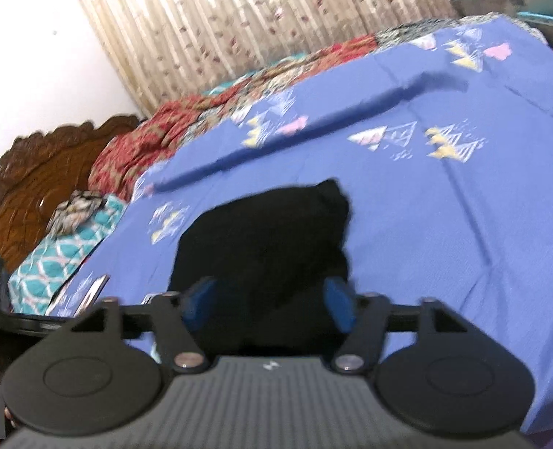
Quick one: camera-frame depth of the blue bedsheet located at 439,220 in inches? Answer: ~9.4 inches
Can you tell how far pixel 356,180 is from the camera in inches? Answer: ~15.2 inches
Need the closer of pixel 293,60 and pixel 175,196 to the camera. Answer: pixel 175,196
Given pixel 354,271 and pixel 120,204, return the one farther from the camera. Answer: pixel 120,204
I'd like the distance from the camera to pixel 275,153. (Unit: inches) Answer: ~26.5 inches
